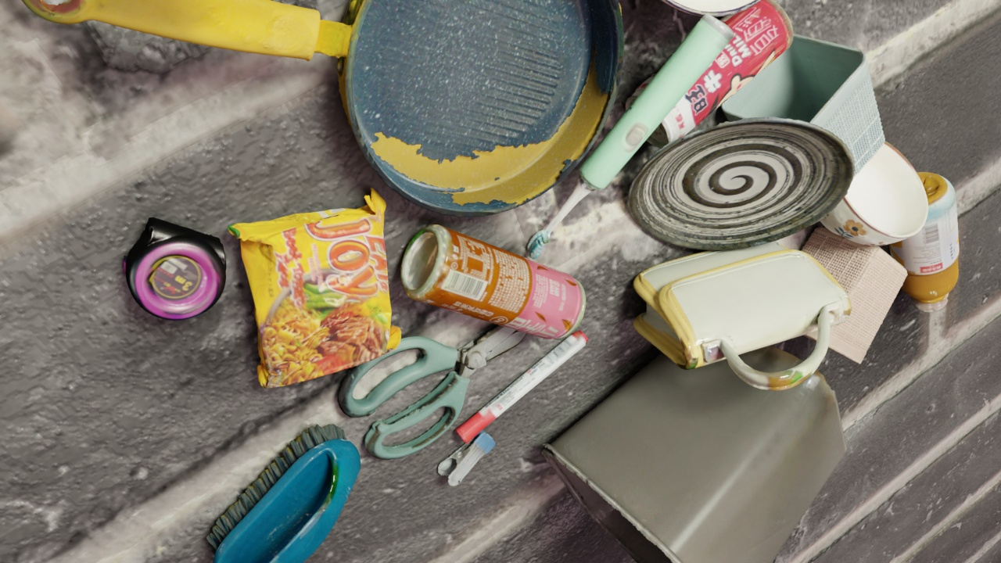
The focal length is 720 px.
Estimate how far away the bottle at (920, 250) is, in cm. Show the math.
Edges: (924, 171), (924, 310)
True size ≈ 15.9 cm
Apparent size = 310 - 171 = 139 px
Depth = focal length · true size / apparent size = 720 · 15.9 / 139 = 82.4 cm
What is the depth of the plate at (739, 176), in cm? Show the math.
Edges: (628, 212), (851, 156)
True size ≈ 19.2 cm
Apparent size = √((851 - 628)² + (212 - 156)²) = 230 px
Depth = focal length · true size / apparent size = 720 · 19.2 / 230 = 60.1 cm
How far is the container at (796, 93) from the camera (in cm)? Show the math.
Edges: (744, 85), (884, 143)
True size ≈ 13.2 cm
Apparent size = √((884 - 744)² + (143 - 85)²) = 152 px
Depth = focal length · true size / apparent size = 720 · 13.2 / 152 = 62.5 cm
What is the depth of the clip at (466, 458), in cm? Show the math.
Edges: (445, 477), (490, 435)
True size ≈ 5.6 cm
Apparent size = √((490 - 445)² + (477 - 435)²) = 62 px
Depth = focal length · true size / apparent size = 720 · 5.6 / 62 = 65.0 cm
